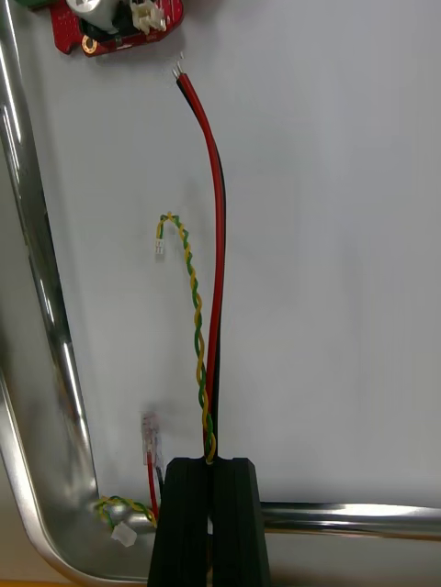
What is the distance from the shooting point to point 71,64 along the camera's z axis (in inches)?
5.32

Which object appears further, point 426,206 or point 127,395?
point 127,395

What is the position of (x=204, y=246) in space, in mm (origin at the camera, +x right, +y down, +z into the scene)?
(-3, -19, 145)

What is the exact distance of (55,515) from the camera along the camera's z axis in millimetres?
165

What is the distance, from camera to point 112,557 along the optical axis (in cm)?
16.8

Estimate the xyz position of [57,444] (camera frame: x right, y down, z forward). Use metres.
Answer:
(-0.072, 0.070, 0.166)

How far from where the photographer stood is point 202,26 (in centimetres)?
12.6

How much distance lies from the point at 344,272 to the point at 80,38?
0.130 metres

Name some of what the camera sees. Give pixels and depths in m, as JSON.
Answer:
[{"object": "metal tray", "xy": [41, 321], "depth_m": 0.157}, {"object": "circuit board", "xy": [120, 22], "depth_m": 0.115}]

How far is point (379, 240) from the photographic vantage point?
0.444 feet

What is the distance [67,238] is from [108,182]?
0.030 metres

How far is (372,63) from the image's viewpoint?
0.121 m

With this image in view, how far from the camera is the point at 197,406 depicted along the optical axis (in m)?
0.164

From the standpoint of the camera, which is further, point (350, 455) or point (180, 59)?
point (350, 455)

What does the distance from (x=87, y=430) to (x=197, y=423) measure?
5.6cm

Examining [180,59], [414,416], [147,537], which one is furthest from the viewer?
[147,537]

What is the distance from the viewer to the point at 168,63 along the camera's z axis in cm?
13.0

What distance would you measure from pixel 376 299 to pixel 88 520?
0.552 feet
